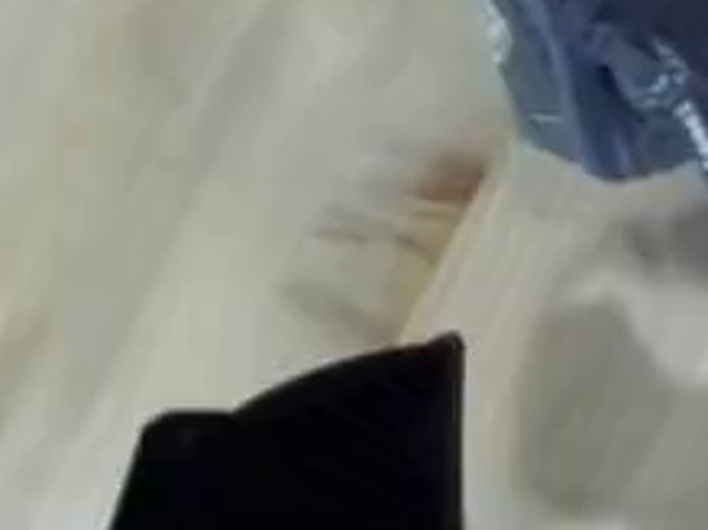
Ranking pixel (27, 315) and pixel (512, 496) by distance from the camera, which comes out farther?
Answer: pixel (27, 315)
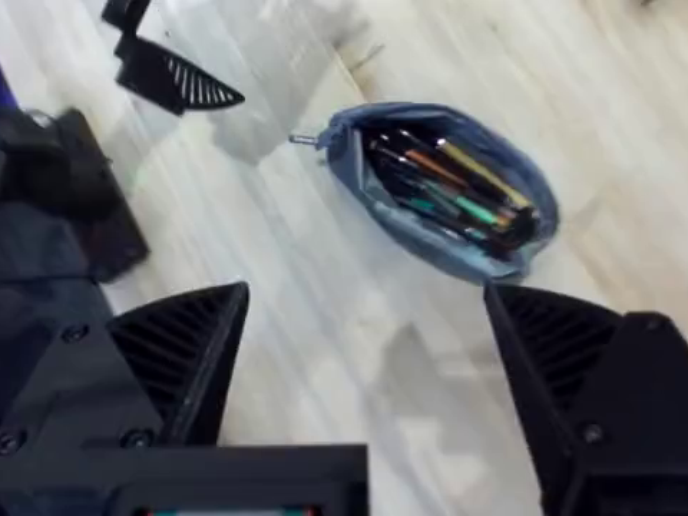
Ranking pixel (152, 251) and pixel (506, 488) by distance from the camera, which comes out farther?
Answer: pixel (152, 251)
